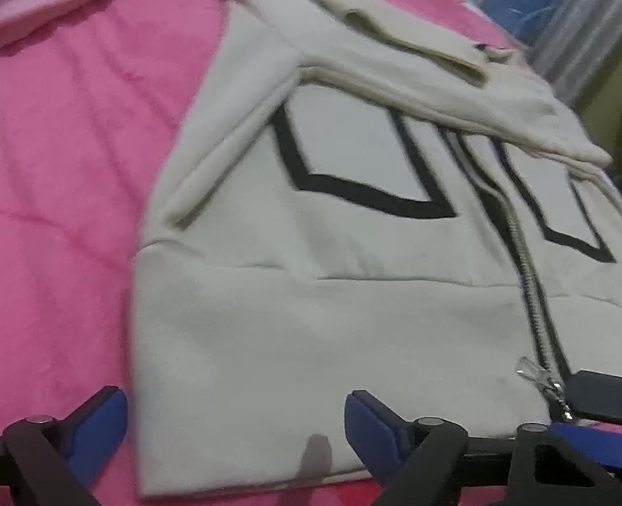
Operator: From where this photo was taken, how far away is the surface at (282, 45)? I need it in cm. Roughly is fine.
Robot: approx. 31 cm
Operator: what is distance between the beige jacket at (336, 311) and the surface at (291, 26)
I need it in cm. Roughly is fine.
Robot: approx. 24 cm
Operator: Along the optical axis, what's the offset from the surface at (269, 385) to the beige jacket at (336, 311)? I need it in cm. Roughly is fine.
Robot: approx. 4 cm
Operator: Given the surface at (428, 238) and the surface at (291, 26), return the one closer to the camera.
Robot: the surface at (428, 238)
Operator: Need the farther of the surface at (67, 482) and the surface at (75, 299) from the camera.
Robot: the surface at (75, 299)
Operator: In this picture, how far from the camera is the surface at (132, 87)? I need it in cm. Roughly is fine.
Robot: approx. 24 cm
Operator: How much is the distance from the surface at (132, 87) to the surface at (75, 299)? I need it in cm. Roughly is fine.
Robot: approx. 14 cm
